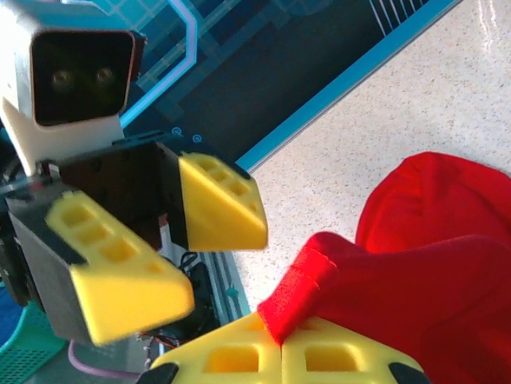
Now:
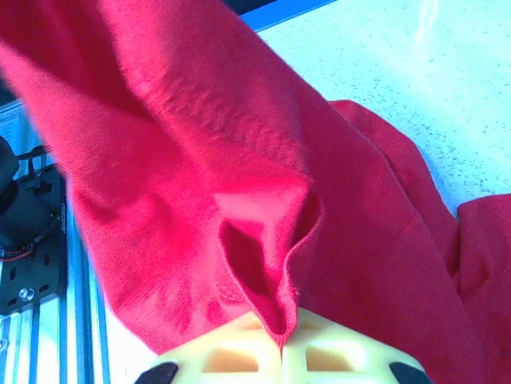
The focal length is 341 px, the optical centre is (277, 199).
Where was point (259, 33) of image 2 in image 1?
[331, 109]
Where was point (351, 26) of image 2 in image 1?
[412, 77]
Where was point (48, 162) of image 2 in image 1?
[193, 262]
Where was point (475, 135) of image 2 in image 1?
out of view
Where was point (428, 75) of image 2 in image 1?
[502, 101]
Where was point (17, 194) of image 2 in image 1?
hidden
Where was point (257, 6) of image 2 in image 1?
[323, 86]
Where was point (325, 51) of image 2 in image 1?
[394, 108]
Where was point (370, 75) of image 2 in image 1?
[443, 118]
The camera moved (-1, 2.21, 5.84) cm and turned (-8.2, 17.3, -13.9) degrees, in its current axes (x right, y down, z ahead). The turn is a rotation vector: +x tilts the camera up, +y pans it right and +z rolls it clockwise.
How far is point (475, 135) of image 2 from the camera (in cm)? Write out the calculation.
Same point in image 1: out of view, so can't triangulate
Depth by eye ≈ 36.6 cm
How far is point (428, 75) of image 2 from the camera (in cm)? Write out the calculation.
Same point in image 1: (502, 101)
Lens distortion: small
Without the rotation = (502, 101) rotated by (8.2, -17.3, 13.9) degrees = (401, 105)
Shift in y = 105 − 75 = 30 px
Pixels from centre = 105 − 199 = -94 px
Depth = (focal length × move down − pixels from centre × move ahead) ÷ shift = (341 × 2.21 − (-94) × 5.84) ÷ 30 = (753.61 − (-548.96)) ÷ 30 = 1302.57 ÷ 30 = 43.4 cm
